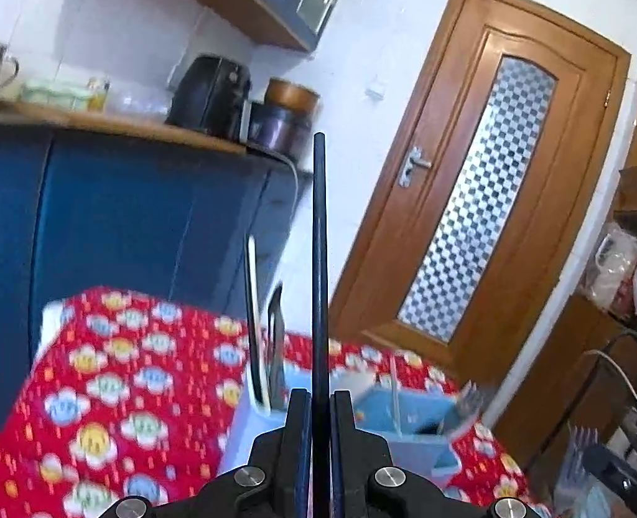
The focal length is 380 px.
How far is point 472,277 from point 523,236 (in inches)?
11.11

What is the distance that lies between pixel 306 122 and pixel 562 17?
1.29 meters

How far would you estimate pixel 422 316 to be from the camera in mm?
1608

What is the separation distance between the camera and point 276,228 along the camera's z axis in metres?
1.56

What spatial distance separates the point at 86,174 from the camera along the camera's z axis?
60.3 centimetres

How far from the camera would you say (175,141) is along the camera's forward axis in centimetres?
75.9

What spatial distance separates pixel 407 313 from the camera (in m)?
1.63

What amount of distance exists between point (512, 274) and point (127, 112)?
151.4 centimetres

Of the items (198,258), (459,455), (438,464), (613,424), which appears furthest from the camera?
(198,258)

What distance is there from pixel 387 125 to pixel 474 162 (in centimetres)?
39.2

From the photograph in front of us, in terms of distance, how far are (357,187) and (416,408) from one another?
138.2 centimetres

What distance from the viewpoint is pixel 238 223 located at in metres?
1.25

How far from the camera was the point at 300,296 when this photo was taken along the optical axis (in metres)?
1.75

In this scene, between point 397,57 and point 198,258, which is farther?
point 397,57

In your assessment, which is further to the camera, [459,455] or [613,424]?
[613,424]

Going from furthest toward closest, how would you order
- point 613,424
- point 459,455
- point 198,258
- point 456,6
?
point 456,6, point 198,258, point 613,424, point 459,455

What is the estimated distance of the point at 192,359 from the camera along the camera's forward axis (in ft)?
1.34

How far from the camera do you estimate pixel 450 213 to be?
1.52 meters

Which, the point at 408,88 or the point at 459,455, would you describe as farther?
the point at 408,88

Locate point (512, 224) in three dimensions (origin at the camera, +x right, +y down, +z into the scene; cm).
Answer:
(79.5, -15.8, 143.6)

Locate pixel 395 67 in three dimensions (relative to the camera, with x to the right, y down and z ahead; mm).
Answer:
(325, -837, 1500)

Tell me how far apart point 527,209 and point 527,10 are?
0.94 metres

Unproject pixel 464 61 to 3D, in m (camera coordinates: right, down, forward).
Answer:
(0.614, -0.861, 1.407)
